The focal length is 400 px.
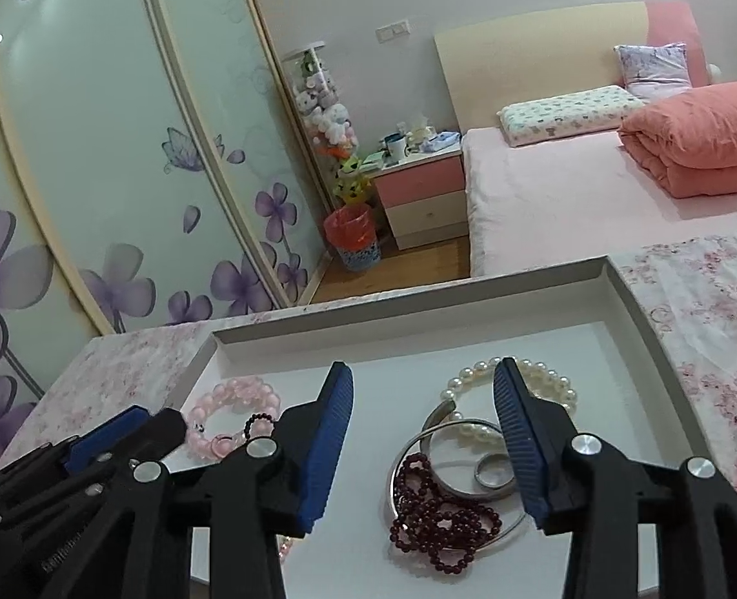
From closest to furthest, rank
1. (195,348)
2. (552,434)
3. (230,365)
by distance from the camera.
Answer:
(552,434) → (230,365) → (195,348)

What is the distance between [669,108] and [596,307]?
1.033 m

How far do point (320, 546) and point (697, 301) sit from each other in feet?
0.902

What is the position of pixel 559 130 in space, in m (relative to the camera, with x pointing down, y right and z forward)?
(-0.695, 0.770, 1.394)

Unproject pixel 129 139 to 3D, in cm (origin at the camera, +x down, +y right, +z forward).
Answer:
(-49.8, -80.9, 106.3)

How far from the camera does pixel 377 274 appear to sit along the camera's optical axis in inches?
77.64

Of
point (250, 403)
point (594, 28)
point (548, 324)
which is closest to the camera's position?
point (548, 324)

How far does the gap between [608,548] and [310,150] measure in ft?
7.734

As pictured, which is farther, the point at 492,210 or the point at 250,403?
the point at 492,210

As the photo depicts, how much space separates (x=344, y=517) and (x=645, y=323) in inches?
7.45

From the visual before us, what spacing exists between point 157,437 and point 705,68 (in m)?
2.490

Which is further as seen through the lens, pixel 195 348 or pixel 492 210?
pixel 492 210

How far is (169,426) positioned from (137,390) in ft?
0.898

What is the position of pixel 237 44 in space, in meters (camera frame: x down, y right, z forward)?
(-1.231, -0.700, 1.605)

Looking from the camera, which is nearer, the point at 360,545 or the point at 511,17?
the point at 360,545

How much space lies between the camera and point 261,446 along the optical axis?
0.080m

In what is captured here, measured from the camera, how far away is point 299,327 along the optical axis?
0.311 meters

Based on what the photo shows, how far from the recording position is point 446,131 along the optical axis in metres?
1.980

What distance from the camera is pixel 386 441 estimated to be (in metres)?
0.219

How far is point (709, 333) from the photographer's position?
0.577 feet

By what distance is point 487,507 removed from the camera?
15.9 cm

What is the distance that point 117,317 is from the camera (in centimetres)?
98.4

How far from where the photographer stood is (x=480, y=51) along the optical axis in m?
1.645
